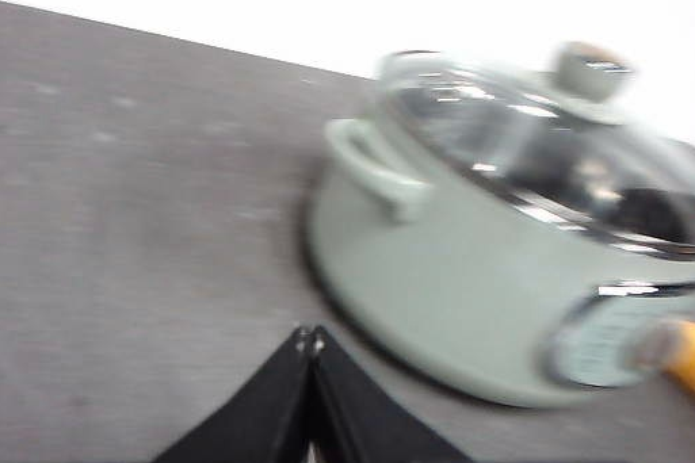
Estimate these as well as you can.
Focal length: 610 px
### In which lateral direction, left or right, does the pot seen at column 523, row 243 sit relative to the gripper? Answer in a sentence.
To line up with the pot seen at column 523, row 243, the gripper must shift right.

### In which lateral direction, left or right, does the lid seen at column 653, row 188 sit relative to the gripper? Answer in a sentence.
To line up with the lid seen at column 653, row 188, the gripper must shift right.

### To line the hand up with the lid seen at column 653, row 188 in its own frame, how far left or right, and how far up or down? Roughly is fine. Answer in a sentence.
To center the lid seen at column 653, row 188 on the tool axis, the gripper moves 24 centimetres right and 6 centimetres down.

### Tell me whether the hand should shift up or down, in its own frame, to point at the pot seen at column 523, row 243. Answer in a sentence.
In the tool frame, pointing straight at the pot seen at column 523, row 243 requires the gripper to move down.

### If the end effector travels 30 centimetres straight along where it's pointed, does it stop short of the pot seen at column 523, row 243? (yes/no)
No.

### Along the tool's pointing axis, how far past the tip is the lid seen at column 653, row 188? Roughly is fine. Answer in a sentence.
Along the tool axis, the lid seen at column 653, row 188 sits beyond the tool tip by 30 centimetres.

